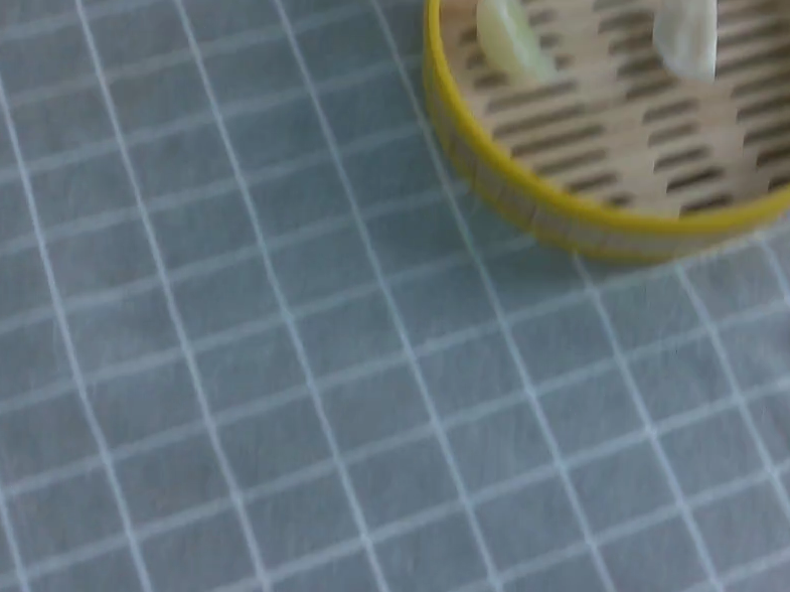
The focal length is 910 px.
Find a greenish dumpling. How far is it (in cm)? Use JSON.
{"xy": [510, 38], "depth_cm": 44.2}
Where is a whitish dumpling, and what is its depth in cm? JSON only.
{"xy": [686, 22], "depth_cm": 45.3}
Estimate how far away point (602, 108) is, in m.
0.46
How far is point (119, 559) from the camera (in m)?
0.41
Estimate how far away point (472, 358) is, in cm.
44.9
